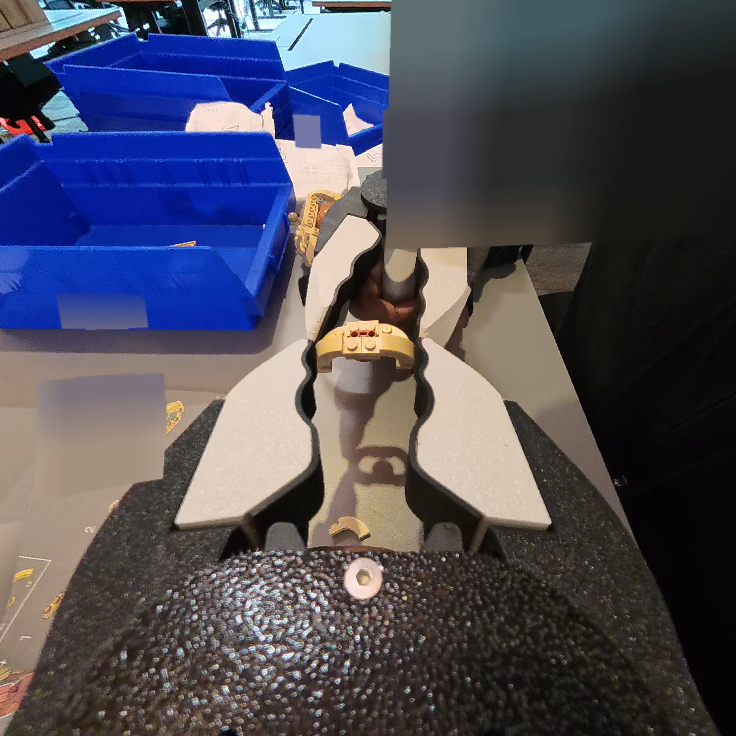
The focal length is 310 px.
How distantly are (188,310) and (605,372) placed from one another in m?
0.36

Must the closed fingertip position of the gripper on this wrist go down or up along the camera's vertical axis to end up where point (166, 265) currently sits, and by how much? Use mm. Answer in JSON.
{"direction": "up", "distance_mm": 66}

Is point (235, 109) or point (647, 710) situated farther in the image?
point (235, 109)

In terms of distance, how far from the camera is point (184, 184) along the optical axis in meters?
0.37

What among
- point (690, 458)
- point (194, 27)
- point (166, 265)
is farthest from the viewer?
point (194, 27)

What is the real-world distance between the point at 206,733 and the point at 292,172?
0.50m

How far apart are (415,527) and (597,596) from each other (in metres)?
0.17

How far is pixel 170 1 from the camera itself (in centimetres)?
253.1

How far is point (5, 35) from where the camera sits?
61.06 inches

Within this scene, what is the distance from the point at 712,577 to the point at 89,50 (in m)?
0.95

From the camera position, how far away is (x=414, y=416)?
25.4 centimetres

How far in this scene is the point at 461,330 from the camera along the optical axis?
0.31 m

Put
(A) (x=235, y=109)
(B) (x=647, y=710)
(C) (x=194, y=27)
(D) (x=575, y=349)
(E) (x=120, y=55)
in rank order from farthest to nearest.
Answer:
(C) (x=194, y=27)
(E) (x=120, y=55)
(A) (x=235, y=109)
(D) (x=575, y=349)
(B) (x=647, y=710)

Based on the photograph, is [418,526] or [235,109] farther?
[235,109]

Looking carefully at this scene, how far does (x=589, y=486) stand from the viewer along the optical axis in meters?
0.07

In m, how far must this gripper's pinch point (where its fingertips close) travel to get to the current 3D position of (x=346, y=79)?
0.97

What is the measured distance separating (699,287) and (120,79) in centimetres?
71.4

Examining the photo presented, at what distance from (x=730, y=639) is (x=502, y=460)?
21.4cm

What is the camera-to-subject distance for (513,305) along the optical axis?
1.066ft

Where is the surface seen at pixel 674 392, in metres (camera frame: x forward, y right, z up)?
(0.188, 0.186, -0.015)

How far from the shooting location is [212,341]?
30.2cm

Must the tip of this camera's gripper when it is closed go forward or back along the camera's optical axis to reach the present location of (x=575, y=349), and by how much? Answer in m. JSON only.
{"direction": "forward", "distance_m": 0.141}

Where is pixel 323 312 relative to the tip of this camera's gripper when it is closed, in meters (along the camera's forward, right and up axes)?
(0.012, -0.022, 0.017)

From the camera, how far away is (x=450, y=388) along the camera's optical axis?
97 millimetres

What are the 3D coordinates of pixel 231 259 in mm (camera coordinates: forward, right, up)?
(370, -164, 130)

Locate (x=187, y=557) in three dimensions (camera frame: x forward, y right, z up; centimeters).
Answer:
(5.5, -3.2, -3.4)

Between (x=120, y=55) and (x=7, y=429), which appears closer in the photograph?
(x=7, y=429)
